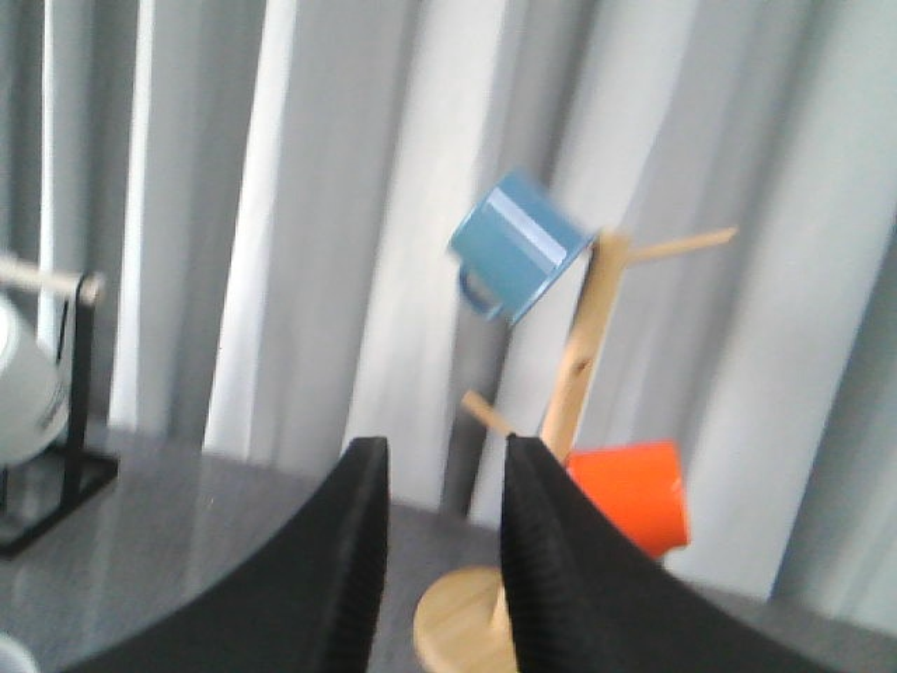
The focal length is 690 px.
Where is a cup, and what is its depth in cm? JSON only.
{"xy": [515, 244], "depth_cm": 42.3}
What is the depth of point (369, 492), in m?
0.096
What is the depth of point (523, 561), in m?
0.098
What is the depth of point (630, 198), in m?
0.553
